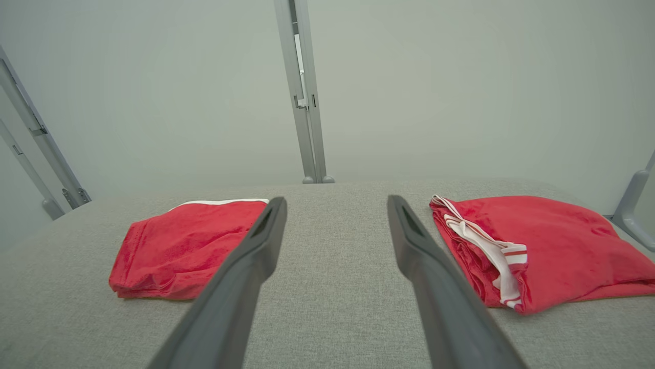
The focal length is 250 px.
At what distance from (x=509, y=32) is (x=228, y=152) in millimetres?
845

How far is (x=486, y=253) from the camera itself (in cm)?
27.5

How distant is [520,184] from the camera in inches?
18.39

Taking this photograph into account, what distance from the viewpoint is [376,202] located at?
0.435 m

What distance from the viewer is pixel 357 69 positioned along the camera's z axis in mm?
670

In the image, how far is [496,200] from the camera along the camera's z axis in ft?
1.209

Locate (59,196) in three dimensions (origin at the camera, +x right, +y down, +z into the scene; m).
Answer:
(-1.094, 0.052, 0.988)

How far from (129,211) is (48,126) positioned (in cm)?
80.4

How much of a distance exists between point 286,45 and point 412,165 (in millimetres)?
495

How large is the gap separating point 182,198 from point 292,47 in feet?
1.539

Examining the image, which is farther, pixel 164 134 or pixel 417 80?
pixel 164 134

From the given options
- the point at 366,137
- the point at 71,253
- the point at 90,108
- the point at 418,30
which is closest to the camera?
the point at 71,253

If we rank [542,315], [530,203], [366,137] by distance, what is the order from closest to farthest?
1. [542,315]
2. [530,203]
3. [366,137]

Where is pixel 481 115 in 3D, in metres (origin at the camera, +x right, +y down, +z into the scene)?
(0.418, -0.185, 0.677)

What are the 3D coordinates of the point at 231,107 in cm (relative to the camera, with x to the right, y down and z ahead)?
(-29.2, -23.3, 77.2)

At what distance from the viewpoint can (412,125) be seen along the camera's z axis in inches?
28.30

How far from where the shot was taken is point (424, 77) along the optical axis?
655 millimetres

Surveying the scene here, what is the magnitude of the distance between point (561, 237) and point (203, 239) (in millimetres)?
435

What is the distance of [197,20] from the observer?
0.667m

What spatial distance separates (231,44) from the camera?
2.249 ft

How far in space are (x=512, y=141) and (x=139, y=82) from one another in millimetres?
1123

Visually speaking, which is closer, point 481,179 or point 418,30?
point 481,179
